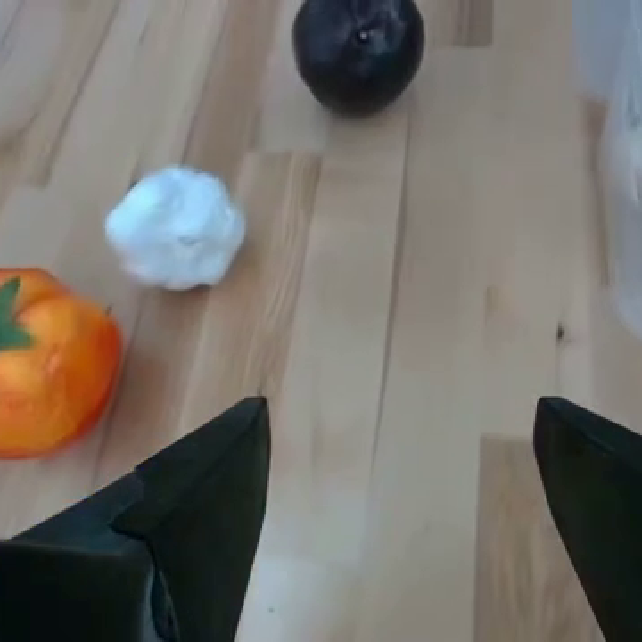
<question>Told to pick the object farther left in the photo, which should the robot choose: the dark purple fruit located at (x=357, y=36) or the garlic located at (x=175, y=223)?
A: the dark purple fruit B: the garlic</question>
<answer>B</answer>
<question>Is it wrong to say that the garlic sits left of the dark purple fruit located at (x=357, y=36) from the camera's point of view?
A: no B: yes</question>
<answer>A</answer>
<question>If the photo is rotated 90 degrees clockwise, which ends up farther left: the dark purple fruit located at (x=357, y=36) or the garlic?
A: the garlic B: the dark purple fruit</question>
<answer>A</answer>
